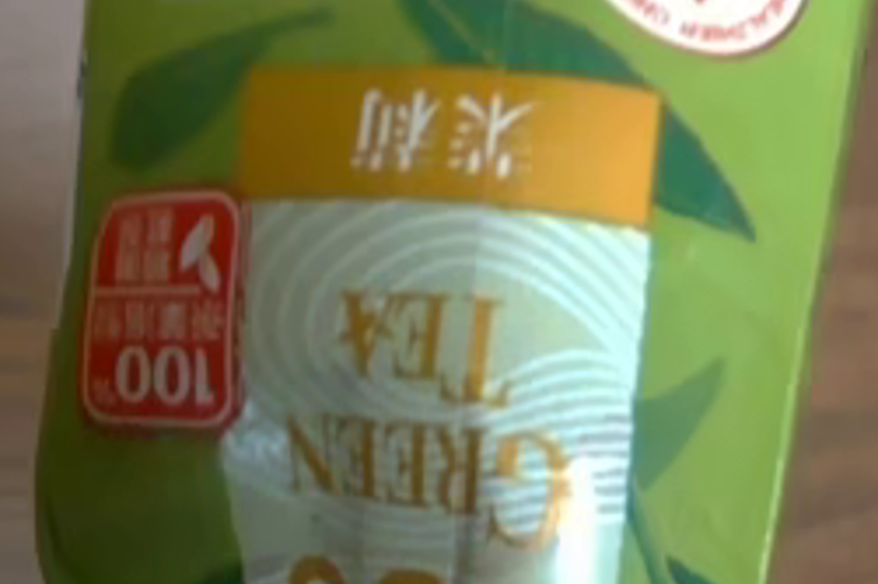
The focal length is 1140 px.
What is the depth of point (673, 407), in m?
0.07
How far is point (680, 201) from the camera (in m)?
0.06
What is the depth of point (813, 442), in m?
0.33
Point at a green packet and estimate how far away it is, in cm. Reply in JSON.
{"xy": [477, 47], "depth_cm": 6.2}
